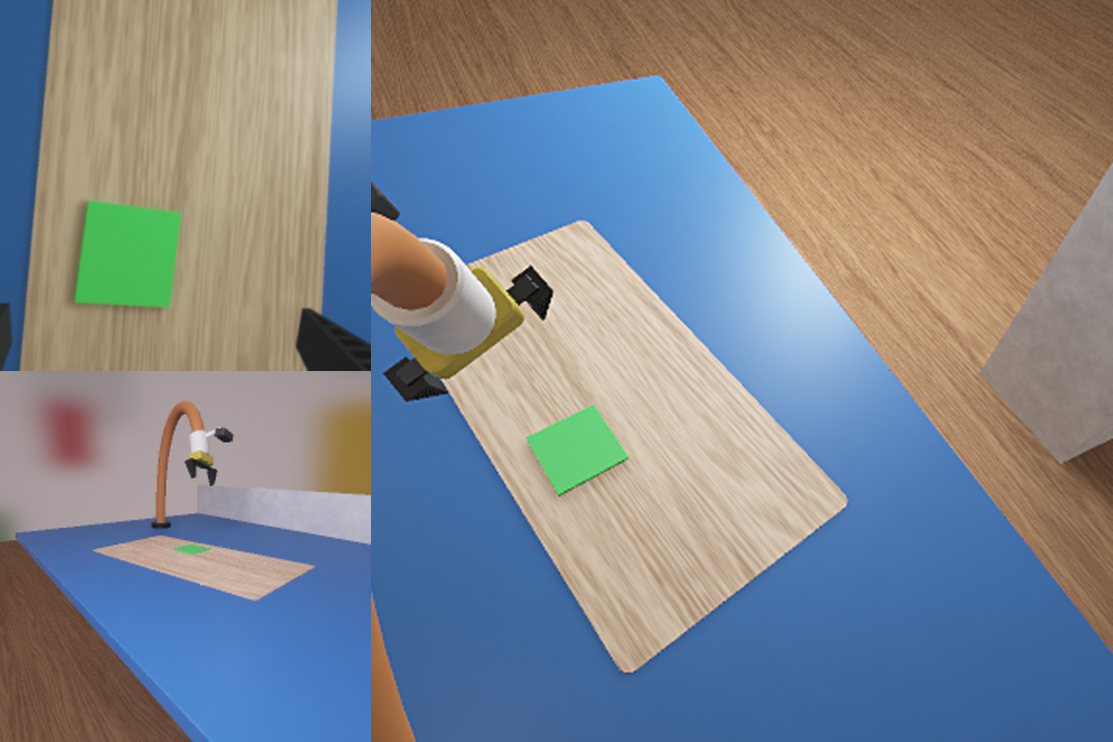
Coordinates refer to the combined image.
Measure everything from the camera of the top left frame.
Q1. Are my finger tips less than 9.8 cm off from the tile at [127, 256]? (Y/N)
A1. N

